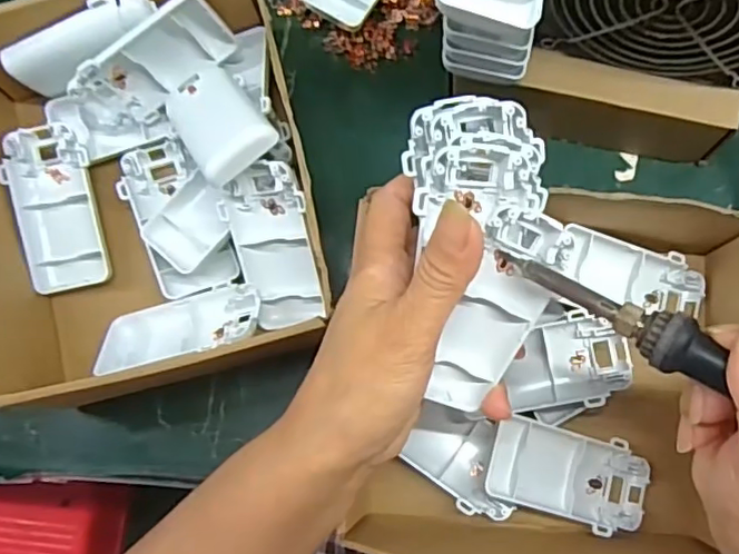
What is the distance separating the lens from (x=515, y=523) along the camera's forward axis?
1.173 ft

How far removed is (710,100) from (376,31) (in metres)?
0.206

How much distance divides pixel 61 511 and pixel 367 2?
0.574 meters

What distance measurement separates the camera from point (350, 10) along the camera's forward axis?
0.416 m

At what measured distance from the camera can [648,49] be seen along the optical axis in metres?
0.334

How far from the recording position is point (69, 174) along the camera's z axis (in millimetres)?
411

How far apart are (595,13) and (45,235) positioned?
0.330m

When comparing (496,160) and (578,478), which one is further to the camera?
(578,478)

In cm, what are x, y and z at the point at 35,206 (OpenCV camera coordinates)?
(-19.4, -4.0, 41.3)

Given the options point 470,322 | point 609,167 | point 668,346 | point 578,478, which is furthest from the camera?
point 609,167

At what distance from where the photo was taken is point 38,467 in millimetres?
402

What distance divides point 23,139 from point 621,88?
344 millimetres

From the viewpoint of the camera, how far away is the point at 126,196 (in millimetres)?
403

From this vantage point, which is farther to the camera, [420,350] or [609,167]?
[609,167]

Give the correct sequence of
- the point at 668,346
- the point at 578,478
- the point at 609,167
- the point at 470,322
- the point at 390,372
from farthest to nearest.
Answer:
the point at 609,167, the point at 578,478, the point at 470,322, the point at 390,372, the point at 668,346

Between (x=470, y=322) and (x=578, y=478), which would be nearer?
(x=470, y=322)

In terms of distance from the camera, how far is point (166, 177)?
1.389 feet

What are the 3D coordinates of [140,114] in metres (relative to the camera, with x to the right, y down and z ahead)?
(-0.135, -0.097, 0.421)

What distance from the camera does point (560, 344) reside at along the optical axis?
357 millimetres

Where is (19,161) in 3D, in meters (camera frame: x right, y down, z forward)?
(-0.200, -0.065, 0.410)

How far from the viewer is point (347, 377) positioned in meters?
0.261

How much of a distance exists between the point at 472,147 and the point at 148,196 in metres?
0.228

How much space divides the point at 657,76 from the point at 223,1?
0.819 ft
